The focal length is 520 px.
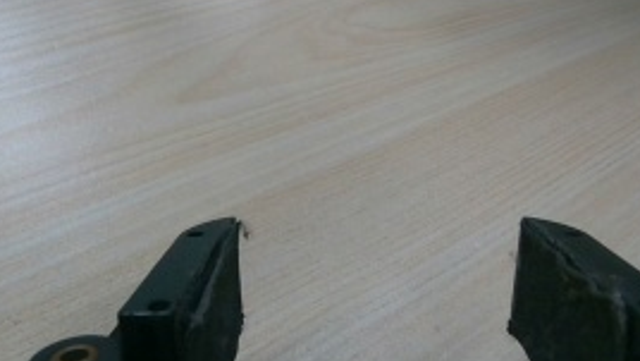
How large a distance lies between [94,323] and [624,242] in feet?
0.480

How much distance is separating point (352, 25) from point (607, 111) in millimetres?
109

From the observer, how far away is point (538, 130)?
7.28 inches

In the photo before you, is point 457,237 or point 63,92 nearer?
point 457,237

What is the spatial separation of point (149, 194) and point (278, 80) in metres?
0.069

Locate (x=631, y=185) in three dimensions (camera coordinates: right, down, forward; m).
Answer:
(0.104, 0.002, 0.169)

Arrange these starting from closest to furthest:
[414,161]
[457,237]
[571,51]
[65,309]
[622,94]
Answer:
[65,309] < [457,237] < [414,161] < [622,94] < [571,51]

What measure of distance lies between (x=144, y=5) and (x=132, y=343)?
0.621 ft

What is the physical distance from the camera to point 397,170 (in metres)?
0.164

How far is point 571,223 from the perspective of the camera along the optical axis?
0.152 m

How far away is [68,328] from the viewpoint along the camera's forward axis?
0.385 ft

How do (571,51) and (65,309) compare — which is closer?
(65,309)

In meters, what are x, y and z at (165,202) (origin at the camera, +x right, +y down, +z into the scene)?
(-0.043, 0.006, 0.147)

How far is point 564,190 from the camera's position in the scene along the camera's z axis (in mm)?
163

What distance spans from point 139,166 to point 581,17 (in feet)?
0.726

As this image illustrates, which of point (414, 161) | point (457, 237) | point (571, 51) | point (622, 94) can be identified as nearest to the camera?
point (457, 237)

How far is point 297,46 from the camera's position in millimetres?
211

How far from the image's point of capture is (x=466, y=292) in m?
0.132

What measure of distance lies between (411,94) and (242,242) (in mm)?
92

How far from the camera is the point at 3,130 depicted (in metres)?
0.162

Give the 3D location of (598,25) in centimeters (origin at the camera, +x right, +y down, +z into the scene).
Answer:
(13.6, -7.5, 25.2)

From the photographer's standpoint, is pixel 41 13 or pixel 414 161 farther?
pixel 41 13

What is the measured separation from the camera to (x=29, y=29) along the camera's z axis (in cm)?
20.3
